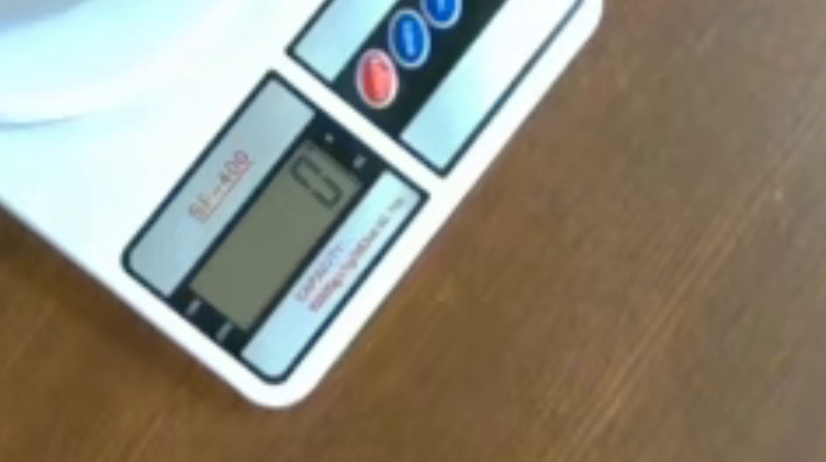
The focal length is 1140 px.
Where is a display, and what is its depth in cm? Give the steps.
Position in the image: (306, 197)
Edges: (216, 310), (334, 163)
Apparent span = sqrt((334 - 216)^2 + (310 - 163)^2) = 189 px
Actual span ≈ 5.2 cm
Distance = focal length * actual span / apparent span = 1140 * 5.2 / 189 = 31.4 cm
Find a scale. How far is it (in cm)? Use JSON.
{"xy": [236, 127], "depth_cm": 30.9}
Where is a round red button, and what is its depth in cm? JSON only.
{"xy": [376, 71], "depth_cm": 31.3}
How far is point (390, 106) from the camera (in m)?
0.313
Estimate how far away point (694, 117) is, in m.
0.327
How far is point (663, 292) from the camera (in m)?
0.321
